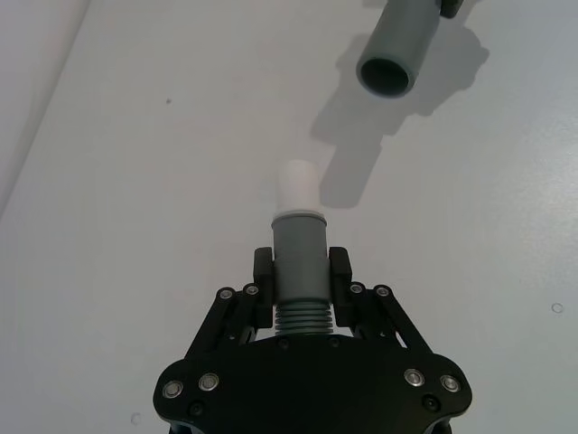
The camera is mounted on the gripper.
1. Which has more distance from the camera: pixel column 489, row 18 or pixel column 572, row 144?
Pixel column 489, row 18, by depth.
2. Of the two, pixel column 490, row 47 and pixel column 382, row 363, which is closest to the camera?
I'd say pixel column 382, row 363.
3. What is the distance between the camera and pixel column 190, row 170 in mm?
I'd estimate 298 millimeters.
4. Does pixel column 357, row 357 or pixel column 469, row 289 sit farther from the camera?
That would be pixel column 469, row 289.
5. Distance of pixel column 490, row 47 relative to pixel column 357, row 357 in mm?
Roughly 300 millimeters.
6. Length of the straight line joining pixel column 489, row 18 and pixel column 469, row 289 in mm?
My estimate is 246 millimeters.
